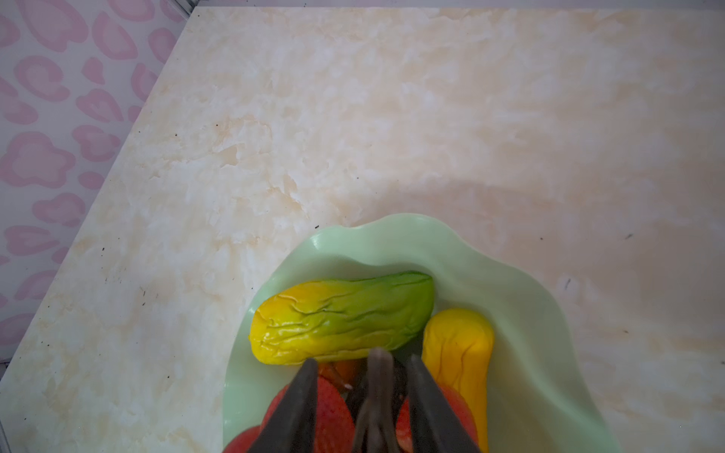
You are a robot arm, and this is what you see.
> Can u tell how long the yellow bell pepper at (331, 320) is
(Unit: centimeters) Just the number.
11.9
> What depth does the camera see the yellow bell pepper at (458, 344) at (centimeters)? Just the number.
15.1
